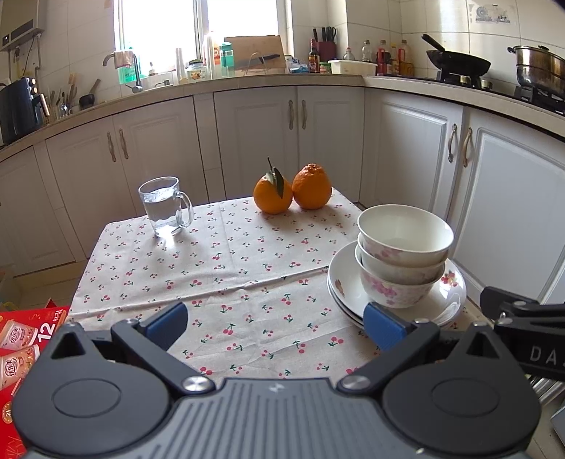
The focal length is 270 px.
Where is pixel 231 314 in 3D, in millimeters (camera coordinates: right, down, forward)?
(-65, 108, 329)

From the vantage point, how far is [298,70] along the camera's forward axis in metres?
1.438

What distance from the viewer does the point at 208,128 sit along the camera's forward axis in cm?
111.6

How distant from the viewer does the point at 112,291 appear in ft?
1.179

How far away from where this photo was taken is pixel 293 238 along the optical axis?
0.477 meters

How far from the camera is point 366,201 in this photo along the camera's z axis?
149.4cm

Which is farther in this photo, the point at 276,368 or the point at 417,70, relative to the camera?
the point at 417,70

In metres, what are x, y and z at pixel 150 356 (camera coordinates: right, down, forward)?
(-0.041, 0.039, 0.069)

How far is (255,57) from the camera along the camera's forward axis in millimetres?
1358

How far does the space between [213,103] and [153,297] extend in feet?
3.192

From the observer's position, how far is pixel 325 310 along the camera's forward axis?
1.087 ft

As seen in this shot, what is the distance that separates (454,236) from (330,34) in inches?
54.82

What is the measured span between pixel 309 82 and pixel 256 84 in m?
0.251

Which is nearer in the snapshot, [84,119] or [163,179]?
[163,179]

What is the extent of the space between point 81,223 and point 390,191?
1562mm

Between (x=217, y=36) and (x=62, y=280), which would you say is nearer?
(x=62, y=280)

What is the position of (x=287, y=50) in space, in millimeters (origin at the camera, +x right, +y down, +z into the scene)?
(35, -1154, 1478)

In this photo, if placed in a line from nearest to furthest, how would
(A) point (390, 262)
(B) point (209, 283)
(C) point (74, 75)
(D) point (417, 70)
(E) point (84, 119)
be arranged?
(A) point (390, 262), (B) point (209, 283), (E) point (84, 119), (C) point (74, 75), (D) point (417, 70)

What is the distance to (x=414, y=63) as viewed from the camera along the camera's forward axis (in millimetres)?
1341

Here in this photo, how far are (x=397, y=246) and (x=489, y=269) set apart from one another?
0.762 m

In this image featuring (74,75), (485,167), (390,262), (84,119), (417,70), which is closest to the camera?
(390,262)

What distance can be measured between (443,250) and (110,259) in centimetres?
51.8

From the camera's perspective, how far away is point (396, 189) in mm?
1210
